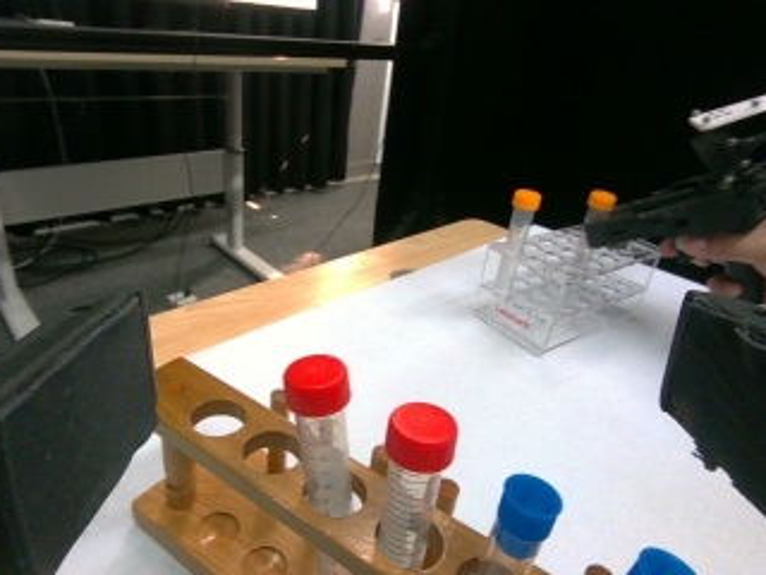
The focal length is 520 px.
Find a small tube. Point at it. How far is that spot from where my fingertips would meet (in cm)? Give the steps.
Where the fingertips would meet: at (403, 323), depth ≈ 11.4 cm
Small tube: at (530, 509), depth ≈ 14.4 cm
Ahead = object depth − fingertip depth = 14.4 − 11.4 = 3.0 cm
Right of the fingertips ≈ 3.8 cm
Down from the fingertips ≈ 5.4 cm
Total distance = √(ahead² + right² + down²) = √(3.0² + 3.8² + 5.4²) = 7.3 cm
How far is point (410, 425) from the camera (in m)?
0.155
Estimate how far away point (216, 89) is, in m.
2.122
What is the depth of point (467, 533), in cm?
17.8
